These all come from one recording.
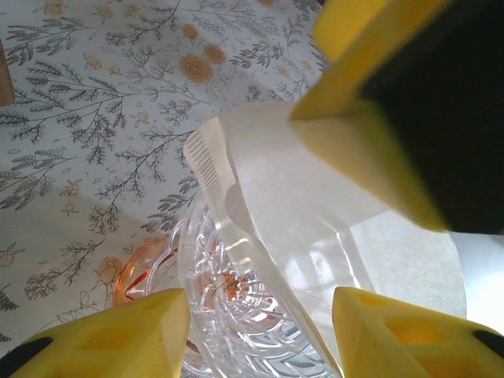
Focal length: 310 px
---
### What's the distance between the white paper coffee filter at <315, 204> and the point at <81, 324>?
0.101 metres.

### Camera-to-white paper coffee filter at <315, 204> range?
0.141 metres.

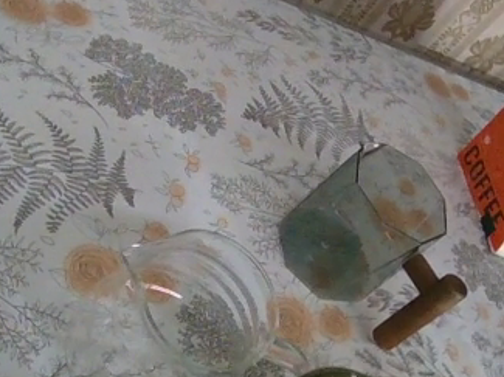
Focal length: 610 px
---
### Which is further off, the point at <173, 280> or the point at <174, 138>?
The point at <174, 138>.

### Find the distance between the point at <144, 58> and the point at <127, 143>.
0.100 metres.

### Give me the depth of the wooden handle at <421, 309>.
0.423 metres.

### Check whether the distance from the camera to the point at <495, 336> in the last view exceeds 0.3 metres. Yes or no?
Yes.

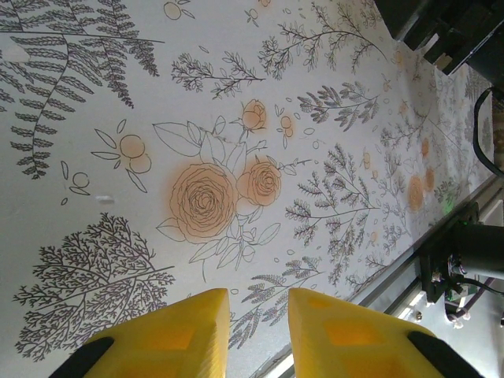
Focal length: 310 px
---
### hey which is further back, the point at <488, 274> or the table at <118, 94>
The point at <488, 274>.

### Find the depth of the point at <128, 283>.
0.131 metres.

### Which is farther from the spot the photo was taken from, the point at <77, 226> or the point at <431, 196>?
The point at <431, 196>.

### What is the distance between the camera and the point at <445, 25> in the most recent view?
0.175 metres.

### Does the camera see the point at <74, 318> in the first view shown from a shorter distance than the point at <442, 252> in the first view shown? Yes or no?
No.

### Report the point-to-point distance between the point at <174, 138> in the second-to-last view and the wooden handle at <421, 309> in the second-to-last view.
0.226 metres.

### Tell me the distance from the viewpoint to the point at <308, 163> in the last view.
0.208 metres.

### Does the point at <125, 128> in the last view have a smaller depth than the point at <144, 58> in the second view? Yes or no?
Yes.

